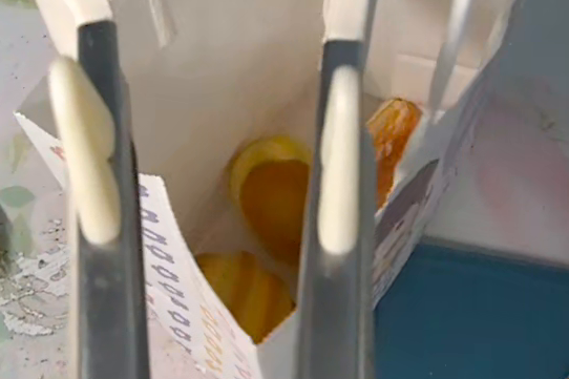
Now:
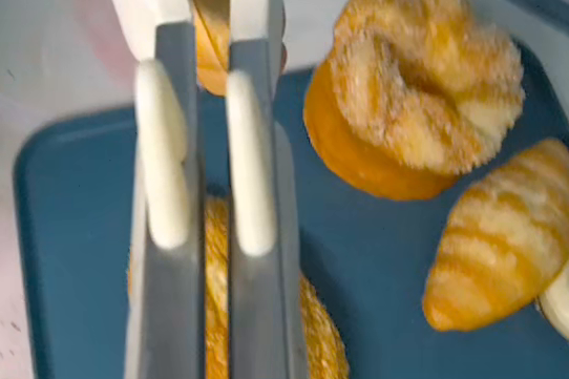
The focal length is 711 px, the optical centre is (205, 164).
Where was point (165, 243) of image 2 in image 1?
moved
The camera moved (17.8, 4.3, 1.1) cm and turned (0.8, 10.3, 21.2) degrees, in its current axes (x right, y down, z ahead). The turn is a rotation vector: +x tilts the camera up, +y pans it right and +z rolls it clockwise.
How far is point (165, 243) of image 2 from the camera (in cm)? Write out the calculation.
Match in image 1: it moved, so can't triangulate
Depth by eye: about 9.3 cm
